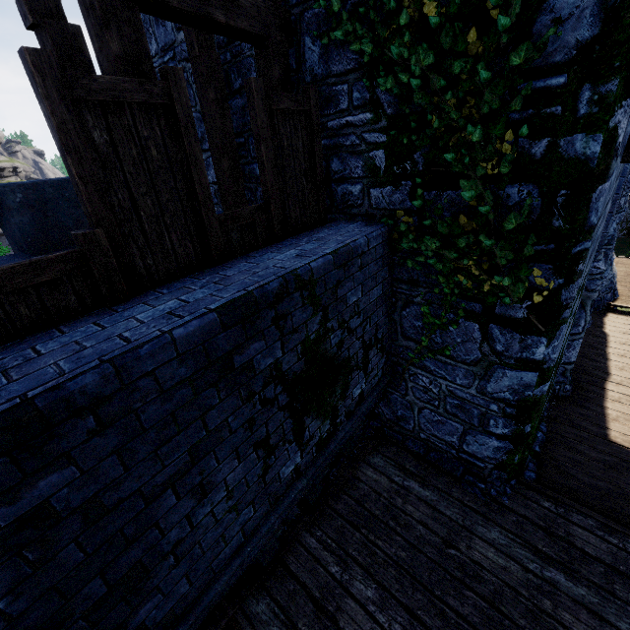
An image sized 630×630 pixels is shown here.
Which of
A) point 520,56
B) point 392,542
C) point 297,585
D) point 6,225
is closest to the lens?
point 520,56

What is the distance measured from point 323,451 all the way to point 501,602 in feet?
8.77

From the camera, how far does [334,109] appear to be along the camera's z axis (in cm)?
428

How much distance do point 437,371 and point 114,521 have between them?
14.0ft

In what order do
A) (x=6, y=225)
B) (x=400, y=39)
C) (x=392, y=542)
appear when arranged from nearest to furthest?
(x=400, y=39), (x=392, y=542), (x=6, y=225)

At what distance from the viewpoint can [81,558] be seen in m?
1.92

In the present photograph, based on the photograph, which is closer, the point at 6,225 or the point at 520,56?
the point at 520,56

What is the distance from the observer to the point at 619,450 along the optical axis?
5.41 meters

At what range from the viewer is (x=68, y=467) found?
176 cm

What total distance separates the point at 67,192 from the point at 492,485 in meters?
8.01

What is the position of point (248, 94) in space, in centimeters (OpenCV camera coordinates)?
(-70, -231, 331)

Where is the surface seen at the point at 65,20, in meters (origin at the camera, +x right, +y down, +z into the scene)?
(-2.76, -3.26, 3.48)

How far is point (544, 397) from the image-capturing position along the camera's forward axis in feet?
14.2

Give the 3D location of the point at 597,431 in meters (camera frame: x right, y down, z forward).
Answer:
(5.17, 2.14, 5.78)

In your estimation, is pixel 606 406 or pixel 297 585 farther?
pixel 606 406

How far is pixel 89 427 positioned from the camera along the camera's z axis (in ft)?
5.91

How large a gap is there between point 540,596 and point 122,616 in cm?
447

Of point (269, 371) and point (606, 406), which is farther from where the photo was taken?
point (606, 406)

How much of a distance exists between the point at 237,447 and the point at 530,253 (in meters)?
3.58

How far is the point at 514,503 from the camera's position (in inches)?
185

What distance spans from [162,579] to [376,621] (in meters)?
2.74

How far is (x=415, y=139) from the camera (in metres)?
3.59

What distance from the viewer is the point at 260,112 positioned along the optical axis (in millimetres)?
3369
